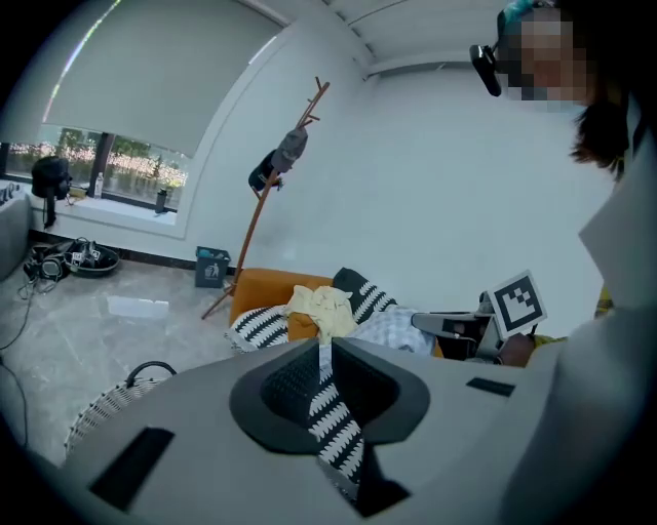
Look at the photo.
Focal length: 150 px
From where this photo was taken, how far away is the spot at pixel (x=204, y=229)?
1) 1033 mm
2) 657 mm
1) 1033 mm
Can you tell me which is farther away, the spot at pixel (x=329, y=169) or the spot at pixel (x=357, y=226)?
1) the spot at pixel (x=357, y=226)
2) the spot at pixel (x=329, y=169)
2) the spot at pixel (x=329, y=169)
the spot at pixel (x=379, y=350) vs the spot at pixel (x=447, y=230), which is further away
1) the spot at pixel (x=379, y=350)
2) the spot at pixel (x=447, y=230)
2) the spot at pixel (x=447, y=230)
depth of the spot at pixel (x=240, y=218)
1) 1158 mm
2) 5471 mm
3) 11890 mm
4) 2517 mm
1) 1158 mm
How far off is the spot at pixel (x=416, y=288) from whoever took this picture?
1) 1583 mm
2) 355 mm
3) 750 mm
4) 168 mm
3) 750 mm
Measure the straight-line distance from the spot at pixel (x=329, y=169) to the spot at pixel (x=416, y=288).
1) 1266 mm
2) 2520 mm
1) 1266 mm
